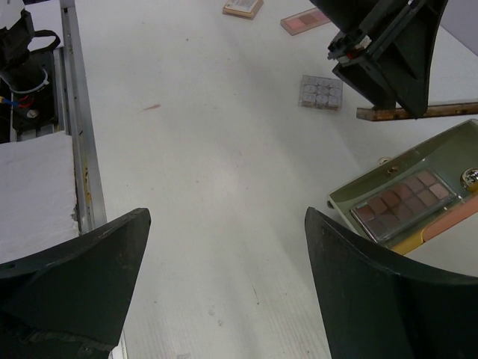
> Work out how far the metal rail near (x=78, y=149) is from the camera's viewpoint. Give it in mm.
470 millimetres.
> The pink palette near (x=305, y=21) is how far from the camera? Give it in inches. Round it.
Around 23 inches.
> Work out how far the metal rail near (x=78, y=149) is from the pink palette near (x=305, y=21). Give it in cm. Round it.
Straight line: 50 centimetres.
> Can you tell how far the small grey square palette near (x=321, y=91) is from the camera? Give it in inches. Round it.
19 inches.
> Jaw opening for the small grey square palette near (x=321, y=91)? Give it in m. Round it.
Approximately 0.07 metres.
